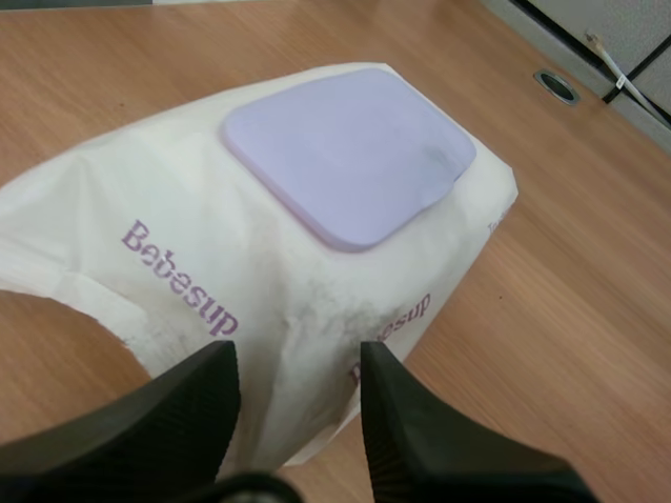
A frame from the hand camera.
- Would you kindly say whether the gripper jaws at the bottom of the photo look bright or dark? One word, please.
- Dark
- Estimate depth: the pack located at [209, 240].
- The pack located at [209, 240] sits about 4 inches away.
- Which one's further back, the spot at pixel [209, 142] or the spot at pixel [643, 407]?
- The spot at pixel [643, 407] is the farther one.
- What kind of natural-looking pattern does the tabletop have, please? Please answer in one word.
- Woodgrain
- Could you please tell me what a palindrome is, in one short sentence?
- A palindrome is a word or phrase that reads the same forwards and backwards.
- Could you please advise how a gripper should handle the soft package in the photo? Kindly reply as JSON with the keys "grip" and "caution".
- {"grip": "Close the jaws gently around the body of the package and lift slowly.", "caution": "Avoid squeezing hard or pulling on the lid, as the soft wrapping may deform or tear."}
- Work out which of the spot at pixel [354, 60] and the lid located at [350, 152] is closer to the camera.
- It's the lid located at [350, 152].
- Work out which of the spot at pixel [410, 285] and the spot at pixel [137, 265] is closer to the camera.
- The spot at pixel [137, 265] is nearer the lens.
